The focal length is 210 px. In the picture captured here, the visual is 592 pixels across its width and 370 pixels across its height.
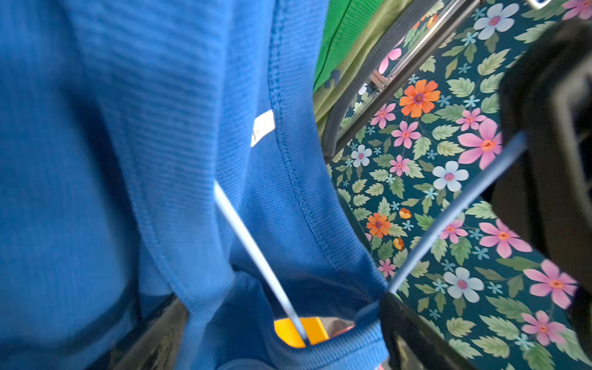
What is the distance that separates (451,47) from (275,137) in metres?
0.874

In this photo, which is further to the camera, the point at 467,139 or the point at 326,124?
the point at 467,139

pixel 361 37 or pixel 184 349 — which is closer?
pixel 184 349

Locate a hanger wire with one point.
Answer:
(249, 243)

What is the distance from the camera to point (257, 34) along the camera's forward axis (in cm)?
5.6

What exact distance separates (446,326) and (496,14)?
0.868 m

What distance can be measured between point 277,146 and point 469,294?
2.585ft

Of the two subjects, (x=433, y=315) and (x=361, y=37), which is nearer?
(x=361, y=37)

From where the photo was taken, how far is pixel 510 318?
0.532 m

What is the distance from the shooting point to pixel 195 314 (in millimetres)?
85

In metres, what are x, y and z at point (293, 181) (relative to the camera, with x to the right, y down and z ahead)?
(0.004, -0.002, 0.104)

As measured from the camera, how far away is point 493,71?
1.928ft

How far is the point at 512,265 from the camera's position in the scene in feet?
1.766

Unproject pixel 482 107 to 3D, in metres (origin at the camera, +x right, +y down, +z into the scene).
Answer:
(0.572, -0.216, 0.600)

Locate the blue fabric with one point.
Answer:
(128, 160)

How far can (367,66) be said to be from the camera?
0.208 meters

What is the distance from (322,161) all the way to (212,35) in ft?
0.230

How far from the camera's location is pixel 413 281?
69.5 centimetres

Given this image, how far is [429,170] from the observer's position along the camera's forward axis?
0.679 m
